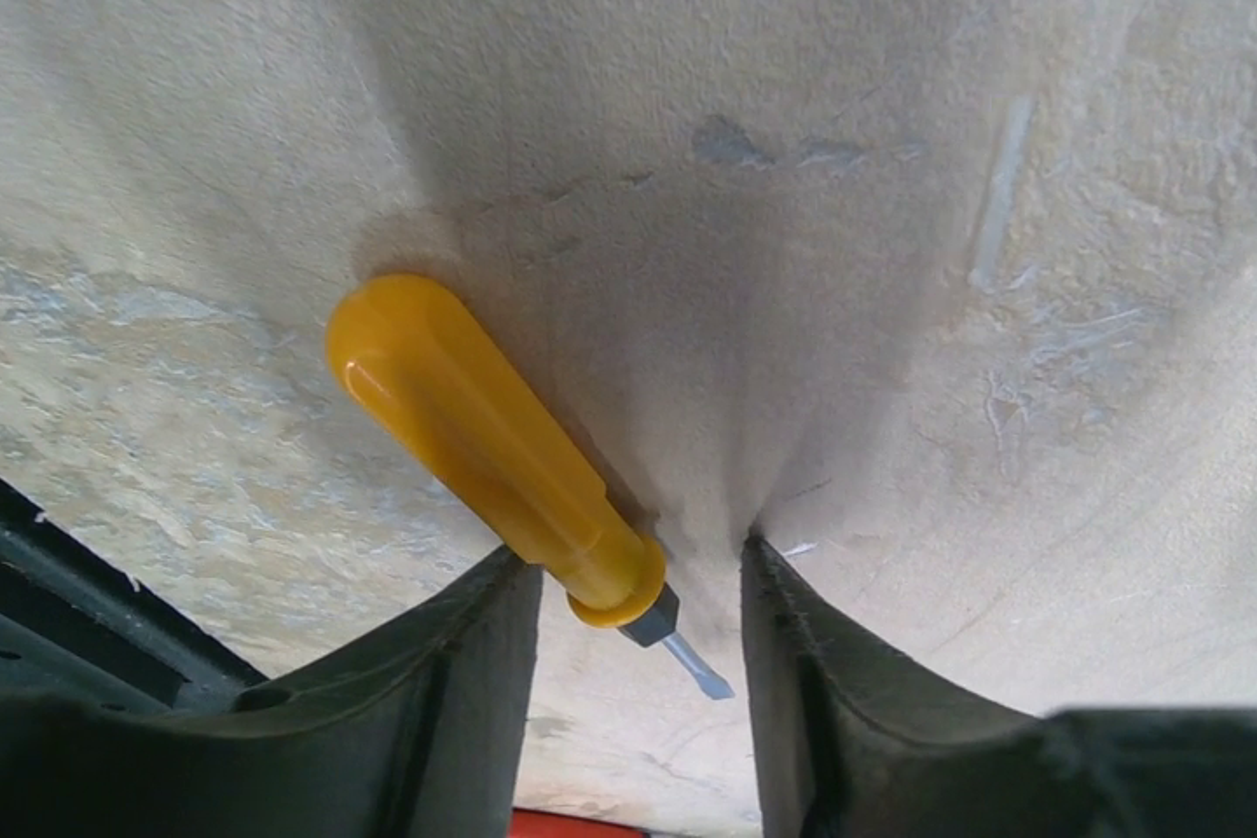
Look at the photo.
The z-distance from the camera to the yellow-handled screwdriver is 9.0 cm.
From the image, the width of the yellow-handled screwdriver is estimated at 1.7 cm.
